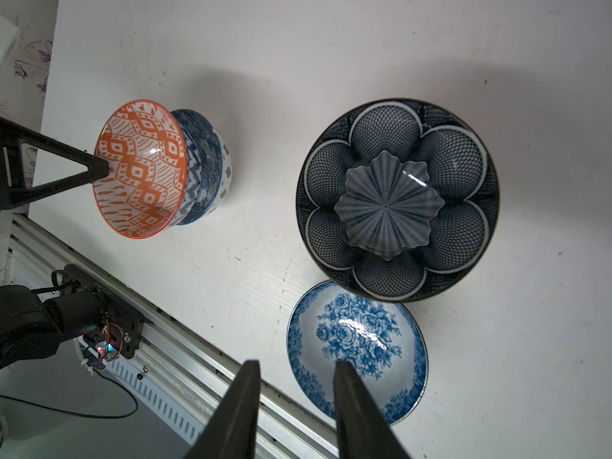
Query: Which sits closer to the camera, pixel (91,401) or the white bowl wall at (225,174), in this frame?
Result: The white bowl wall at (225,174) is nearer the lens.
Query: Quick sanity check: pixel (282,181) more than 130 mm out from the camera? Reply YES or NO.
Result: YES
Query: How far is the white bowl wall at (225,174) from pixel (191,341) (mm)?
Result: roughly 221 mm
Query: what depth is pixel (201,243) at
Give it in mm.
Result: About 330 mm.
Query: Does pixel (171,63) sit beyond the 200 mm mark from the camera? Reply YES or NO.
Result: YES
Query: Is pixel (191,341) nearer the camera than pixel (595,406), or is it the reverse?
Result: Closer: pixel (595,406)
